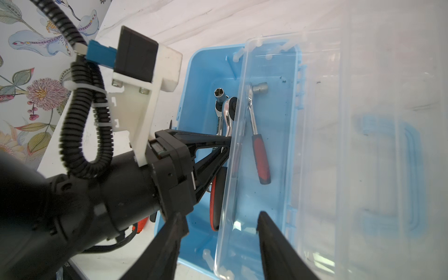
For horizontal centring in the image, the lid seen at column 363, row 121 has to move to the left.
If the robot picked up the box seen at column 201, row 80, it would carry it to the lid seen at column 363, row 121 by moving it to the right in the frame.
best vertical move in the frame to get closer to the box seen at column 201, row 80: up
